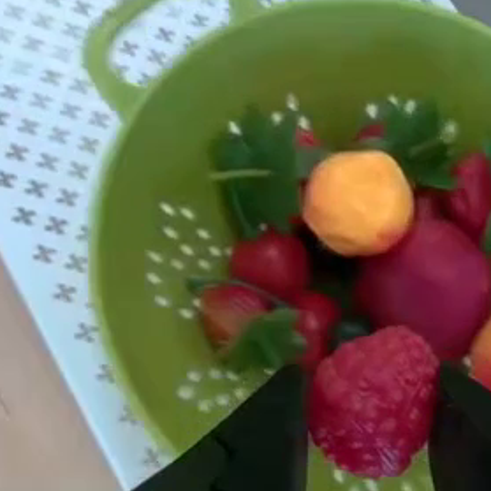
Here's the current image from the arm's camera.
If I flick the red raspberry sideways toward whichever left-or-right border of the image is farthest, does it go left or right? Left
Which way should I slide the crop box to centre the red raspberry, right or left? Right
